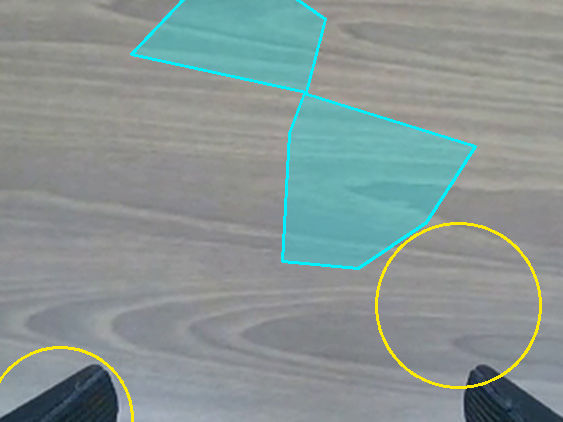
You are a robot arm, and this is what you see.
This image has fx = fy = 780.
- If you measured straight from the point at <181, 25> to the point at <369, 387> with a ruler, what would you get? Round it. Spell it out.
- Twenty centimetres
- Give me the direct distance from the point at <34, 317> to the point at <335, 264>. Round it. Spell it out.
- Thirteen centimetres
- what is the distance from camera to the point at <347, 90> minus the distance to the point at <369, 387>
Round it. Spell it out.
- Six centimetres
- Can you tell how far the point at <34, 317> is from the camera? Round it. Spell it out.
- Thirty-three centimetres
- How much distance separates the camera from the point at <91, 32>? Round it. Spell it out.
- Forty centimetres
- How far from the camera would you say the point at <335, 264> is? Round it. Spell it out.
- Thirty-six centimetres
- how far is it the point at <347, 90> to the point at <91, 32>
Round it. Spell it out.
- Thirteen centimetres
